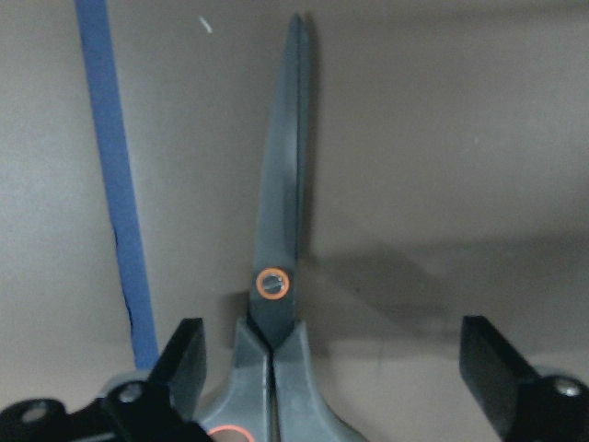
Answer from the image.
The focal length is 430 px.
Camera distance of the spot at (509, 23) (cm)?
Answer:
Roughly 12.4 cm
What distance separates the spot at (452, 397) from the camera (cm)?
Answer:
Roughly 15.2 cm
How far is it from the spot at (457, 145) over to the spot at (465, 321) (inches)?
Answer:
Roughly 2.2 in
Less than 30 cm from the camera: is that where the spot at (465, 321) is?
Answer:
Yes
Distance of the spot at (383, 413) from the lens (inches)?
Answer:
Roughly 6.1 in
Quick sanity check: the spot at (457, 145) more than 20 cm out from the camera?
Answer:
No
